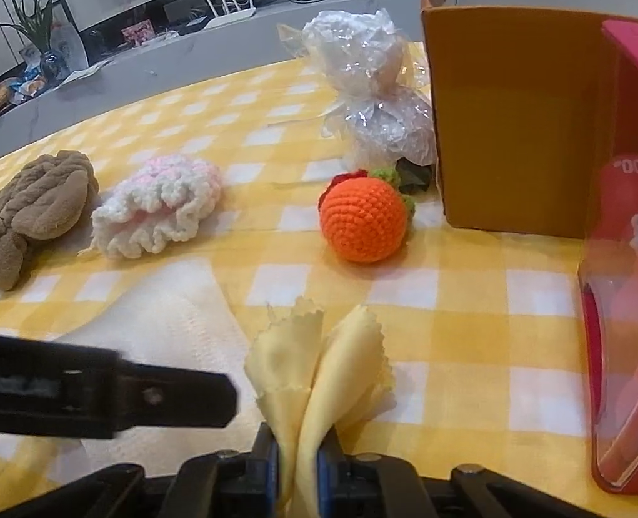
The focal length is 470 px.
distance from camera to point (530, 92)	170 mm
depth at point (422, 361)	176 mm
farther from viewpoint point (278, 136) vs point (558, 484)	point (278, 136)
point (625, 369) ↔ point (558, 484) distance	44 mm
point (550, 65) distance from point (422, 361)	131 mm
camera range to point (550, 65)	159 mm
distance from camera to point (625, 369)	116 mm
